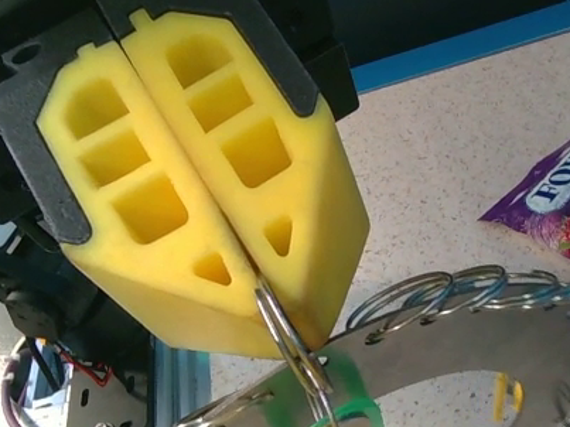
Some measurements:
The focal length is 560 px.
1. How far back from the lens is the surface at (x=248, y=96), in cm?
10.3 centimeters
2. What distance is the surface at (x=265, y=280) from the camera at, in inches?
3.4 inches
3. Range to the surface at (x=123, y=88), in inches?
4.1 inches
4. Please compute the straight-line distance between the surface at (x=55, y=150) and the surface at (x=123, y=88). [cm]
1.6 centimeters
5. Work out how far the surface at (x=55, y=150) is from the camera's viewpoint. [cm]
10.1 centimeters
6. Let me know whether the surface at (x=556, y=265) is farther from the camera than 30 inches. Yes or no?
no
